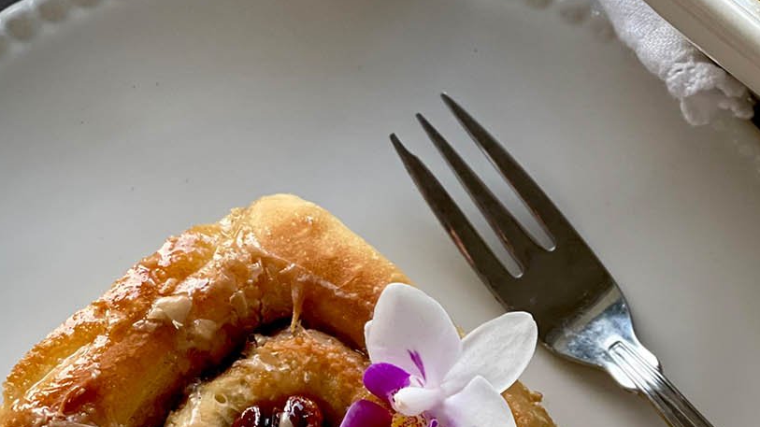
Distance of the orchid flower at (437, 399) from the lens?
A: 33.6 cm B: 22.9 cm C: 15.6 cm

A

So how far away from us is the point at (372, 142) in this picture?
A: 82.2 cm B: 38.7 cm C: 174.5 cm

B

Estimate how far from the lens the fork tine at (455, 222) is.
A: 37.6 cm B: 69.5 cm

A

